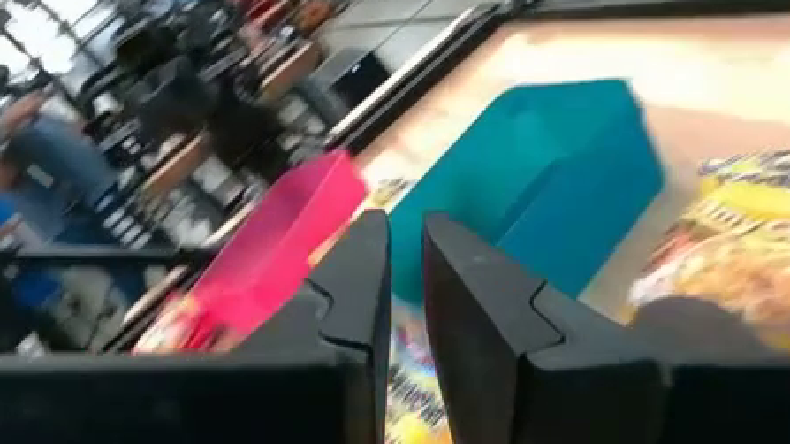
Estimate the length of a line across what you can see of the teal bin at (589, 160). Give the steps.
True span ≈ 16.8 cm
Opposite edges: (405, 197), (661, 183)
Span in pixels = √((661 − 405)² + (197 − 183)²) = 256 px
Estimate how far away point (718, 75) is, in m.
0.39
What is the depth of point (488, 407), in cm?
7.4
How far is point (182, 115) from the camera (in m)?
0.56
